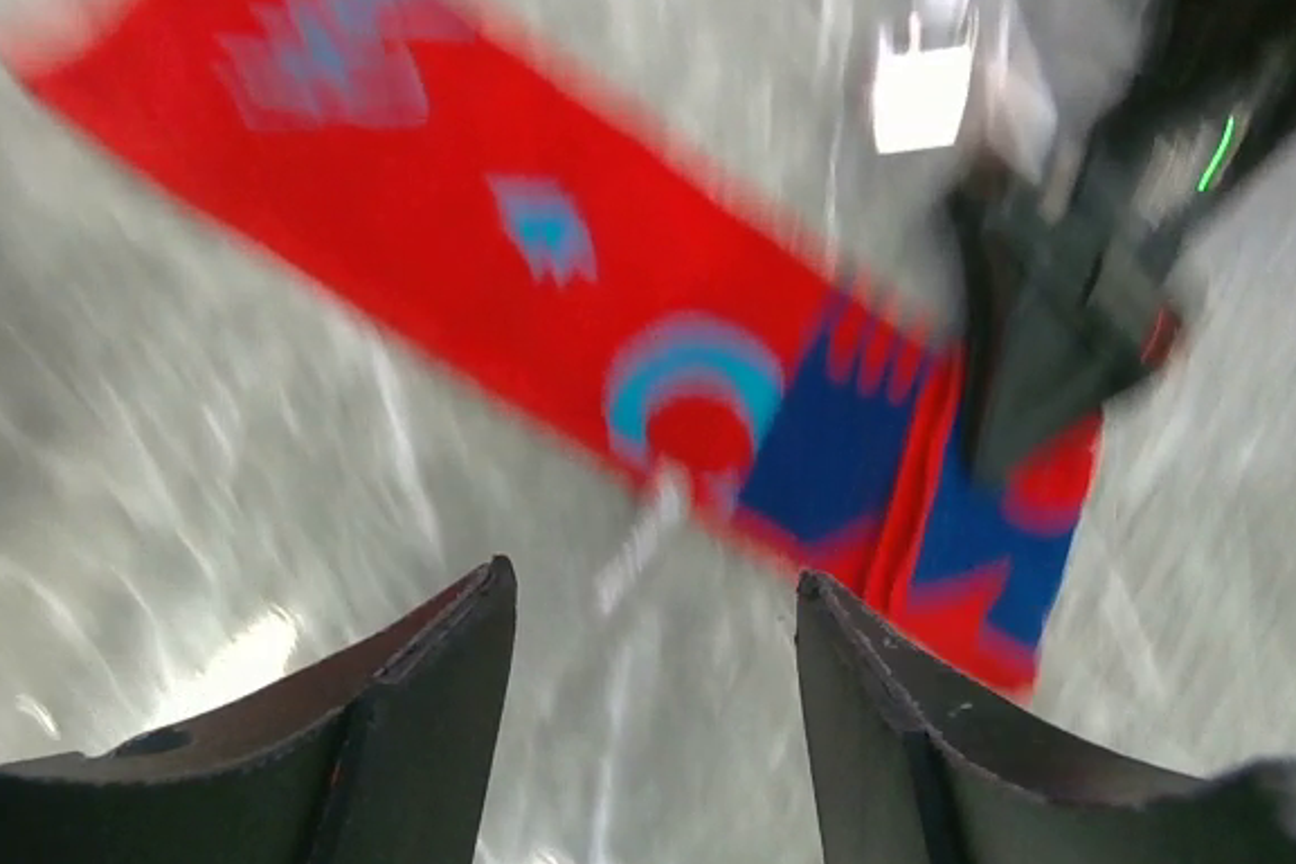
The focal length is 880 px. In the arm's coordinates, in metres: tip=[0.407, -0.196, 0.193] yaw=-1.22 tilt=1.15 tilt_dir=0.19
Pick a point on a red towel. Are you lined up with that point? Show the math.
Red towel: pixel (354, 118)
Where the gripper would land if lowered vertically: (510, 646)
Offset right in the image ≈ -0.068 m
Offset up in the image ≈ 0.184 m
Image right, in the arm's axes = (cos(yaw), sin(yaw)) = (cos(-1.22), sin(-1.22)) = (0.344, -0.939)
Image up, in the arm's axes = (-sin(yaw), cos(yaw)) = (0.939, 0.344)
Move = offset right × image right + offset up × image up = -0.068 × (0.344, -0.939) + 0.184 × (0.939, 0.344) = (0.149, 0.127) m
Target = tip + move = (0.407, -0.196) + (0.149, 0.127) = (0.556, -0.069) m
Length of the move = √(0.149² + 0.127²) = 0.196 m
Lined up (within 0.02 m)? 0.196 ≥ 0.02, so no
